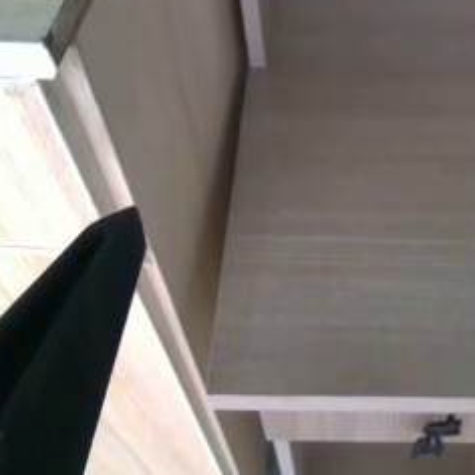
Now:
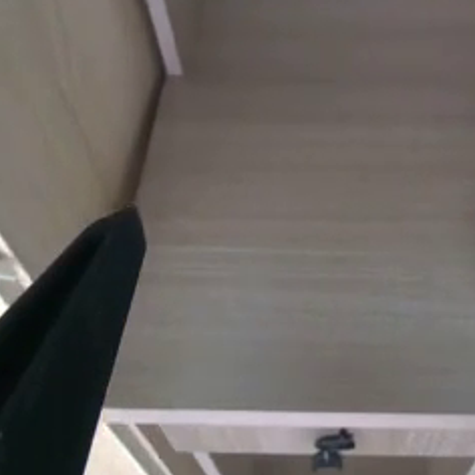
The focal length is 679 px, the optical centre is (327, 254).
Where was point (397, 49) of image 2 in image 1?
[474, 43]
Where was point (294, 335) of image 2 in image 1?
[404, 322]
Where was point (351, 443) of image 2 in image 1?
[457, 429]
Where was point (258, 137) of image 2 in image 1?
[347, 129]
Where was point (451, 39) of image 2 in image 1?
out of view
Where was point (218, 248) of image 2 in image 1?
[320, 238]
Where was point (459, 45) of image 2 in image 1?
out of view
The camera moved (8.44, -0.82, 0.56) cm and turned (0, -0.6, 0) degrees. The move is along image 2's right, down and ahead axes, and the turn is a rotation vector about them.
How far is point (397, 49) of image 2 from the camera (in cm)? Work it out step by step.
In image 1: (474, 43)
Lens distortion: small
With the camera's turn undone = (474, 43) rotated by (0, 0.6, 0) degrees = (481, 43)
Shift in x = 481 − 397 = 84 px
Pixels from centre = 481 − 327 = 154 px
Depth = (focal length × move right − pixels from centre × move ahead) / shift = (679 × 8.44 − 154 × 0.56) / 84 = (5730.76 − 86.24) / 84 = 5644.52 / 84 = 67.2 cm
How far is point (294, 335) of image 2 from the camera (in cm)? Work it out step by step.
In image 1: (404, 322)
Lens distortion: small
With the camera's turn undone = (404, 322) rotated by (0, 0.6, 0) degrees = (411, 322)
Shift in x = 411 − 294 = 117 px
Pixels from centre = 411 − 327 = 84 px
Depth = (focal length × move right − pixels from centre × move ahead) / shift = (679 × 8.44 − 84 × 0.56) / 117 = (5730.76 − 47.04) / 117 = 5683.72 / 117 = 48.6 cm
